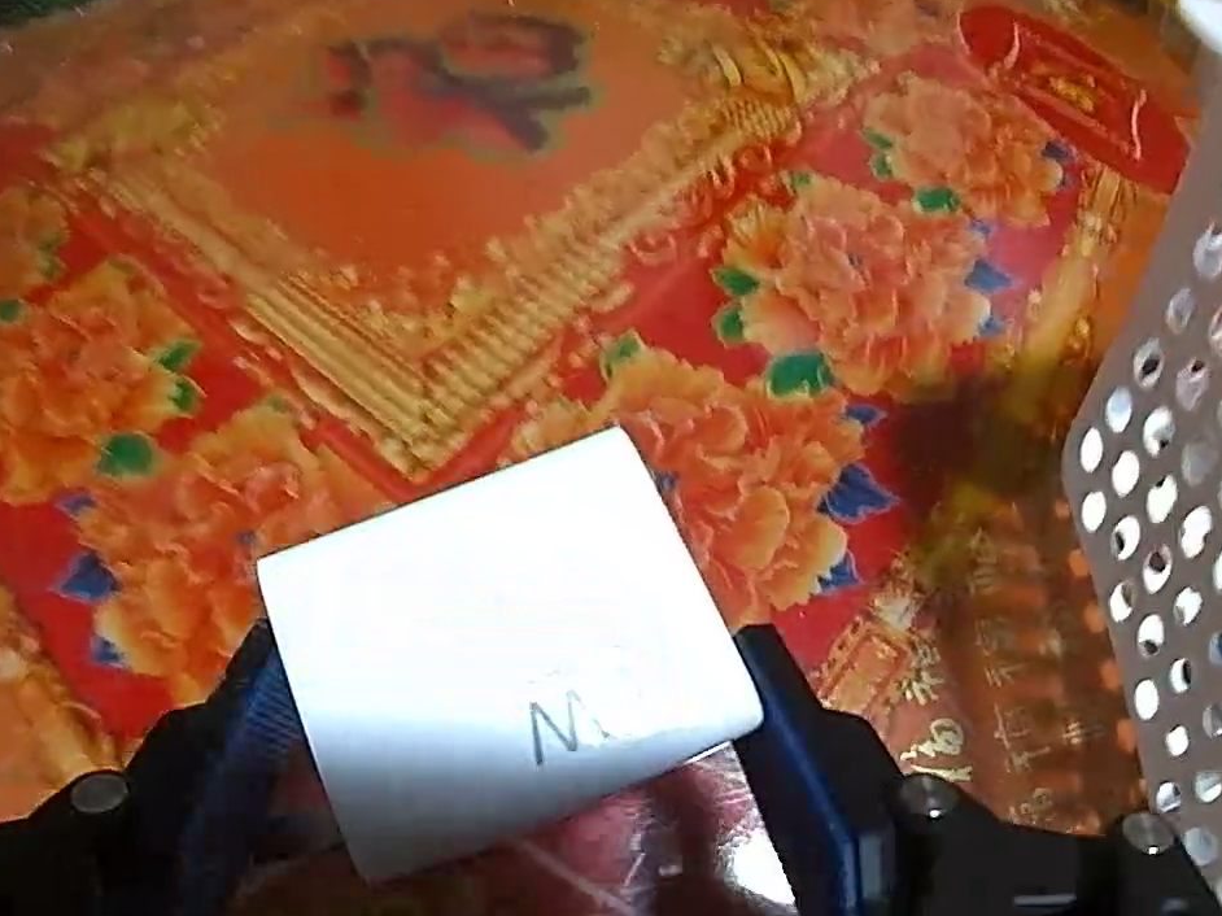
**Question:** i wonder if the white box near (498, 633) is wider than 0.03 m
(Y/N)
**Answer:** Y

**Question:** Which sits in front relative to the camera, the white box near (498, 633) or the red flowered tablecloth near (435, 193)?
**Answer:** the white box

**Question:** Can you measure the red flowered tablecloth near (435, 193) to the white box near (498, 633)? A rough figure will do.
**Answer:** 0.19 m

